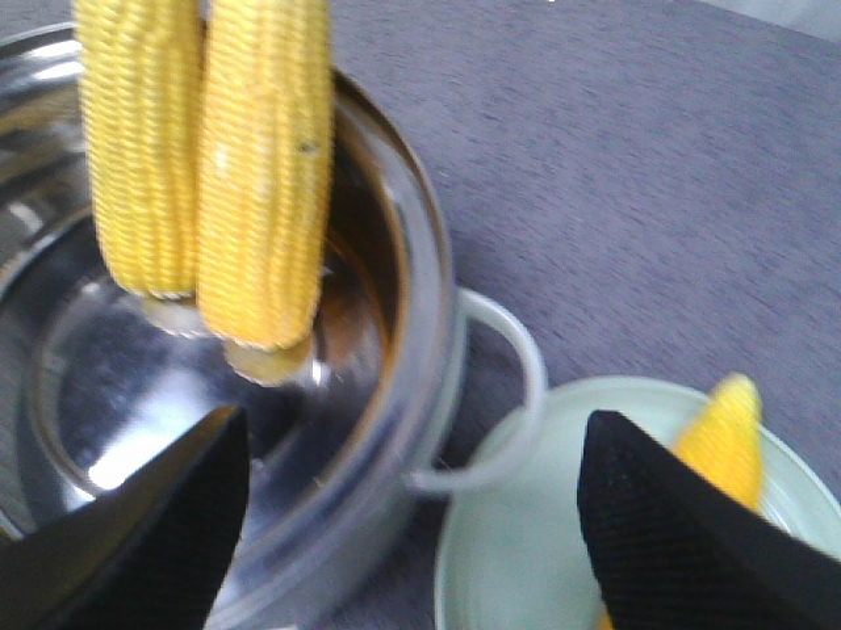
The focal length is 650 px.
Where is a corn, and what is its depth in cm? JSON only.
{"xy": [267, 130], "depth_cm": 24.0}
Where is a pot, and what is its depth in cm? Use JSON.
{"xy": [100, 387], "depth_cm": 30.9}
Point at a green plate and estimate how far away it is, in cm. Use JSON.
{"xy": [513, 570], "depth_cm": 31.1}
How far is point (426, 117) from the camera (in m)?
0.449
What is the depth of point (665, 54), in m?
0.491
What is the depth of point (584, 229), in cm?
41.2
